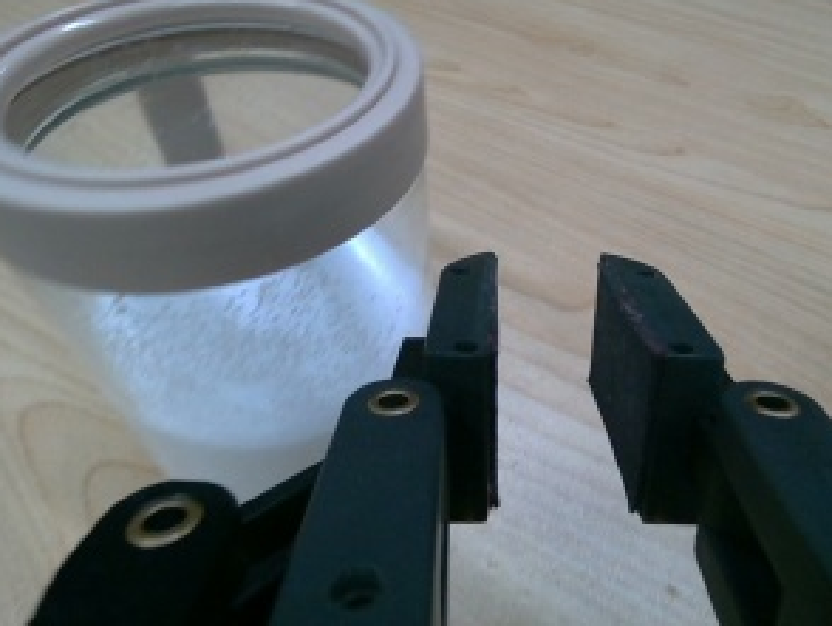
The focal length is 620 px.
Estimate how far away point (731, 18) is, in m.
0.36
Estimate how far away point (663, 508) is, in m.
0.08
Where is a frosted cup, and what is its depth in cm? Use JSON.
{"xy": [174, 137], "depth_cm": 13.9}
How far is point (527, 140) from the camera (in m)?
0.26
